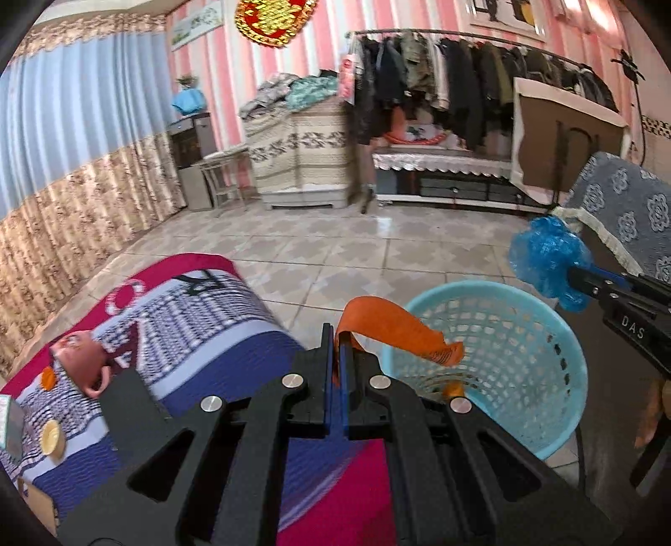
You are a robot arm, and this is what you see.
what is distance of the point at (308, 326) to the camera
Around 964 millimeters.
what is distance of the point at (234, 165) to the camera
Around 2184 millimeters.
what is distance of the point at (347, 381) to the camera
Around 79 millimeters.
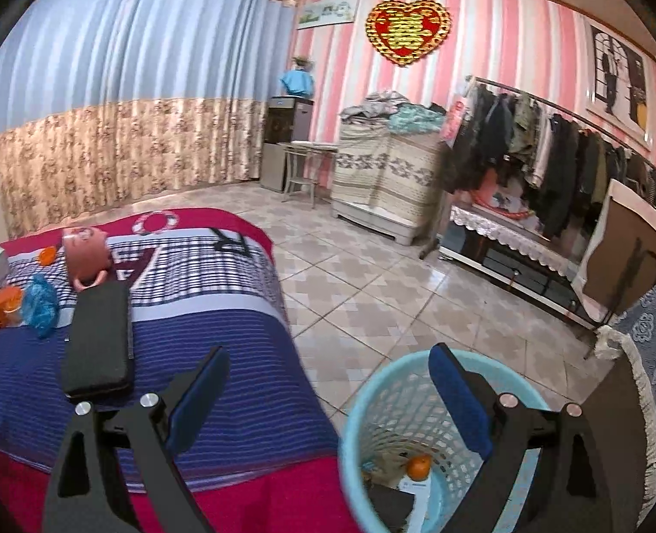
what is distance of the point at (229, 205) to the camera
Around 2099 millimeters.
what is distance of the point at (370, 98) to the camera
Around 1657 millimeters.
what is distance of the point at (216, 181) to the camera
Around 2516 millimeters.
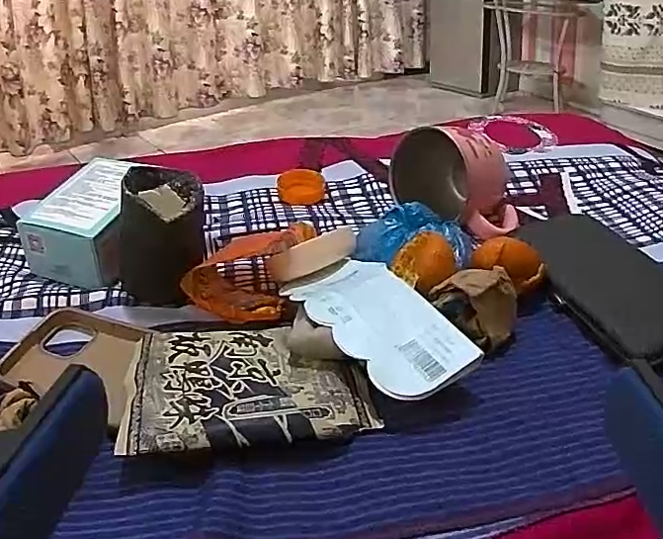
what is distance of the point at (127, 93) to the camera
Around 2336 millimeters.
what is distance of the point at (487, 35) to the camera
Around 2622 millimeters.
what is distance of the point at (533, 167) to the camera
Around 514 millimeters.
